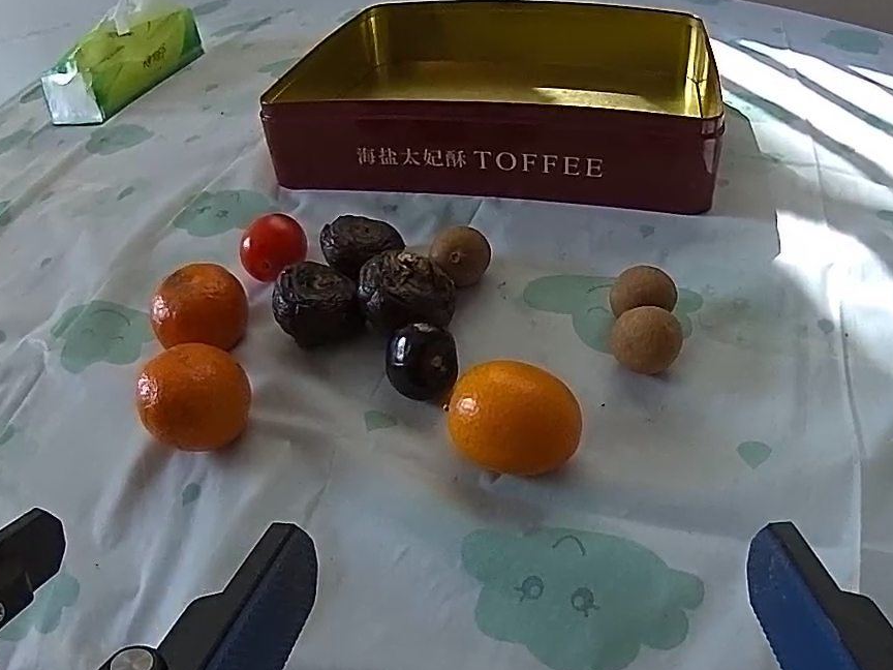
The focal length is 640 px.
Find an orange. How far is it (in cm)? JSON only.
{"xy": [513, 420], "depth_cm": 18.4}
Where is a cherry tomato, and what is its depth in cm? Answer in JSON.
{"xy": [271, 242], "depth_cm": 25.2}
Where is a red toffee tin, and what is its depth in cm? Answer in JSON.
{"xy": [627, 144], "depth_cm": 27.6}
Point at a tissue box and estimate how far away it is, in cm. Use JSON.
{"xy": [104, 69], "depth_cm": 39.4}
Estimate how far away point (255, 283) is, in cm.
26.5
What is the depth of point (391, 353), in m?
0.214
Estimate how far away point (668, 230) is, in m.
0.288
